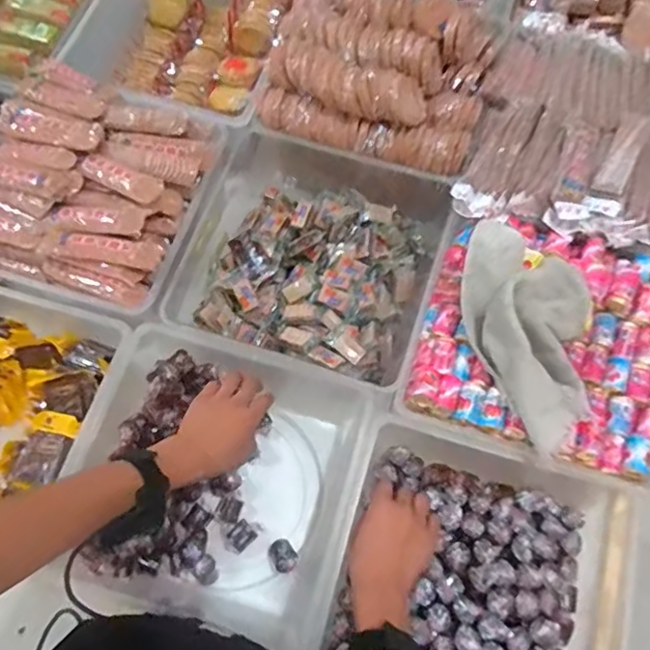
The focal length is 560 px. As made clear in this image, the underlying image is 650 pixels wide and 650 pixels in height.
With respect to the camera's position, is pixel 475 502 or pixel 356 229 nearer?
pixel 475 502

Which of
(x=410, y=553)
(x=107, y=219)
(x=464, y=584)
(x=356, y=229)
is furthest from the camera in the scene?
(x=356, y=229)

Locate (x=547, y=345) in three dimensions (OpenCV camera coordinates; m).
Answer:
(0.226, 0.021, 0.571)

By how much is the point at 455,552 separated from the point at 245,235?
47.7cm

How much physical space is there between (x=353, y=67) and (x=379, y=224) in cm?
19.2

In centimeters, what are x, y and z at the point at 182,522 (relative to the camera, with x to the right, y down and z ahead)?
(-17.8, 24.6, 68.4)

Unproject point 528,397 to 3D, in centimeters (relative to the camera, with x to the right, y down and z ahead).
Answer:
(20.3, 7.3, 55.8)

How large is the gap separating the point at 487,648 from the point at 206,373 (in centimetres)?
44.1

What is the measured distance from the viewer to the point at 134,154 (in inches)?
28.31

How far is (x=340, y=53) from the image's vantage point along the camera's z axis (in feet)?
2.30

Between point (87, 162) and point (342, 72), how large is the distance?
0.33 m

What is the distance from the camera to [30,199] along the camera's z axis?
27.15 inches

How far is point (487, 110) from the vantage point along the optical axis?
712 mm

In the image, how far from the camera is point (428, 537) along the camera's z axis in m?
0.55

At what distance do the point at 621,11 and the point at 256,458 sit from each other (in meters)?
0.84

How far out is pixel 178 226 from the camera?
2.344 ft

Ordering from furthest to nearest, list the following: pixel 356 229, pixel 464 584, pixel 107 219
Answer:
1. pixel 356 229
2. pixel 107 219
3. pixel 464 584

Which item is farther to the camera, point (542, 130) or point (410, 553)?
point (542, 130)

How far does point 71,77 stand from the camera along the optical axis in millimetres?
754

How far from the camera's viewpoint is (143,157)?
71.6cm

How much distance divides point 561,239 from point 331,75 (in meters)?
0.34

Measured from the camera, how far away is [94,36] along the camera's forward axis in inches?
33.09

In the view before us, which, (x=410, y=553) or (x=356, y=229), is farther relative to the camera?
(x=356, y=229)
